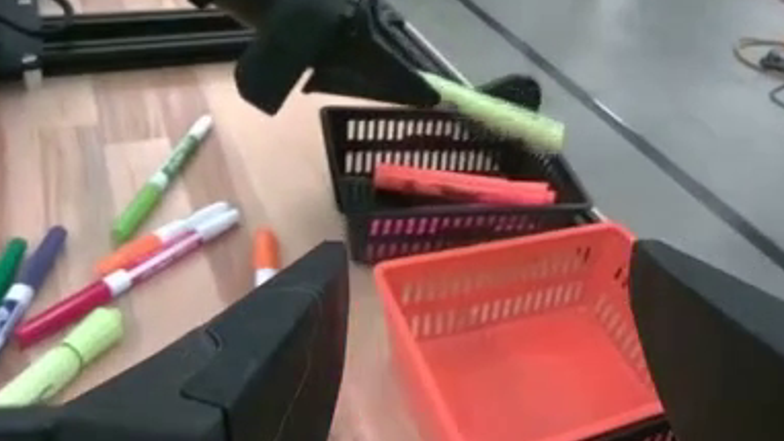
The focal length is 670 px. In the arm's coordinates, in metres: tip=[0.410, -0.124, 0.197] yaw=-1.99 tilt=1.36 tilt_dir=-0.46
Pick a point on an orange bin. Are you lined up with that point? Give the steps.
Orange bin: at (518, 353)
Where the gripper would land, going straight down: below the image
Error right in the image ≈ 0.080 m
Error up in the image ≈ 0.164 m
Image right, in the arm's axes = (cos(yaw), sin(yaw)) = (cos(-1.99), sin(-1.99)) = (-0.407, -0.913)
Image up, in the arm's axes = (-sin(yaw), cos(yaw)) = (0.913, -0.407)
Move = error right × image right + error up × image up = 0.080 × (-0.407, -0.913) + 0.164 × (0.913, -0.407) = (0.117, -0.140) m
Target = tip + move = (0.410, -0.124) + (0.117, -0.140) = (0.527, -0.264) m
Distance to move = √(0.117² + (-0.140)²) = 0.182 m
Lined up (within 0.02 m)? 0.182 ≥ 0.02, so no
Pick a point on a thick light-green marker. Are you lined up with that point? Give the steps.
Thick light-green marker: at (140, 208)
Where the gripper would land, going straight down: below the image
Error right in the image ≈ -0.148 m
Error up in the image ≈ 0.238 m
Image right, in the arm's axes = (cos(yaw), sin(yaw)) = (cos(-1.99), sin(-1.99)) = (-0.407, -0.913)
Image up, in the arm's axes = (-sin(yaw), cos(yaw)) = (0.913, -0.407)
Move = error right × image right + error up × image up = -0.148 × (-0.407, -0.913) + 0.238 × (0.913, -0.407) = (0.278, 0.038) m
Target = tip + move = (0.410, -0.124) + (0.278, 0.038) = (0.688, -0.086) m
Distance to move = √(0.278² + 0.038²) = 0.281 m
Lined up (within 0.02 m)? 0.281 ≥ 0.02, so no
